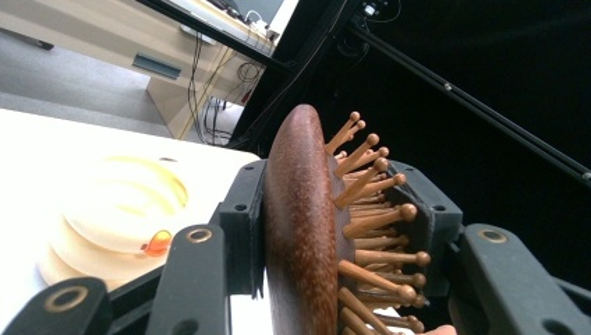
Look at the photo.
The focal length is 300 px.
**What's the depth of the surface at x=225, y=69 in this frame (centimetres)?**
160

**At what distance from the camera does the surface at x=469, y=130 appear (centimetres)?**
109

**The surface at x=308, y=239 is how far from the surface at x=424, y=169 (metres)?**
1.24

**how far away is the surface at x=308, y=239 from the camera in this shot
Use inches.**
3

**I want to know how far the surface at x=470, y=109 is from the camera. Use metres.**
1.05

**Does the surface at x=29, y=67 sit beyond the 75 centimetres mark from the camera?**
yes

